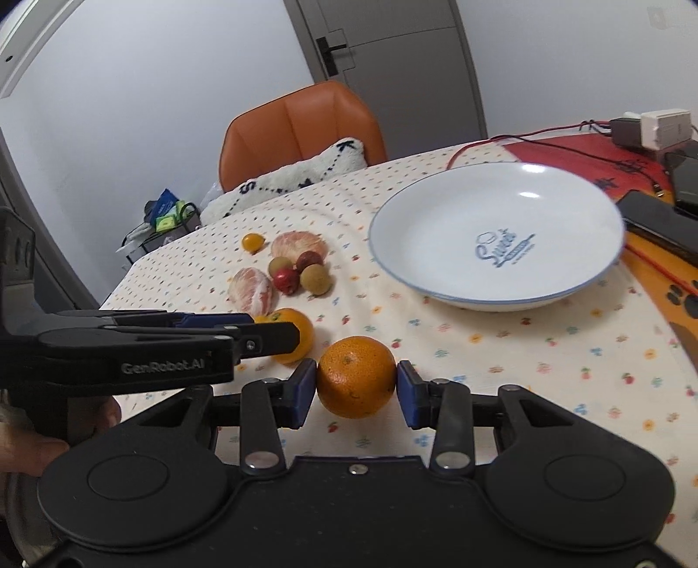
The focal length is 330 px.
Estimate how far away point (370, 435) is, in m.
0.168
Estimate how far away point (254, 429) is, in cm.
6.8
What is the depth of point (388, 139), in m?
1.729
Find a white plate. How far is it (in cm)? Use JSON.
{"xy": [507, 235], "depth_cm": 25.9}
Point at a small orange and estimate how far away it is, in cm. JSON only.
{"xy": [357, 371], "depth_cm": 12.9}
